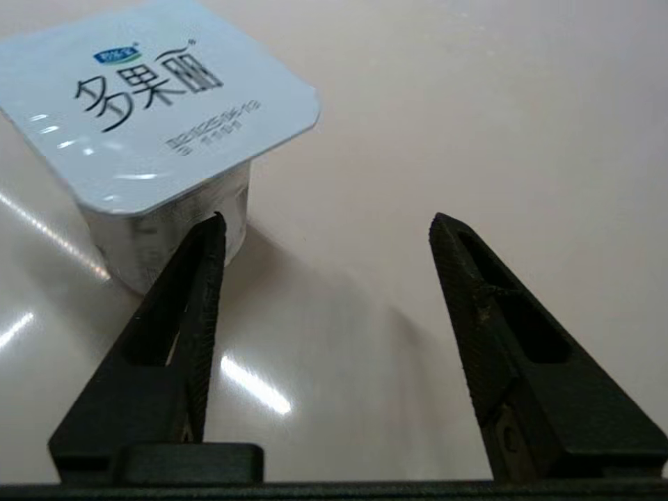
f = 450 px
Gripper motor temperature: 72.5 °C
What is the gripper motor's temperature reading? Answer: 72.5 °C
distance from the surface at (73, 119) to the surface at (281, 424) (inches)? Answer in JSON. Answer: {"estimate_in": 3.9}
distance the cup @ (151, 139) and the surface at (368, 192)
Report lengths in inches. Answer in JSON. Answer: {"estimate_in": 4.1}
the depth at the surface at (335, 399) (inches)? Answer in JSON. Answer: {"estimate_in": 5.5}
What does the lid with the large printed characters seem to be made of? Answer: Thin foil or plastic film
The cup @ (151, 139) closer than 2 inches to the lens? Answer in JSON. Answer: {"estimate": false}
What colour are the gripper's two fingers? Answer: The gripper's fingers are black.
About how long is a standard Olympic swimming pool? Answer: A standard Olympic swimming pool is 50 metres long.
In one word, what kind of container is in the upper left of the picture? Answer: Cup
